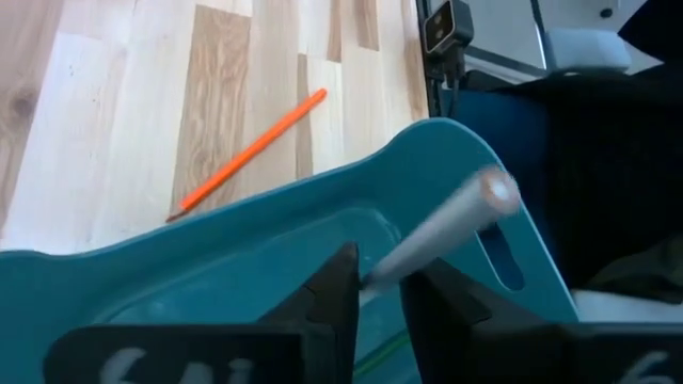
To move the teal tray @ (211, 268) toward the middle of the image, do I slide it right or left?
right
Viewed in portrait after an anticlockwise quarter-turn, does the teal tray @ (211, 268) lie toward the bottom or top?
bottom
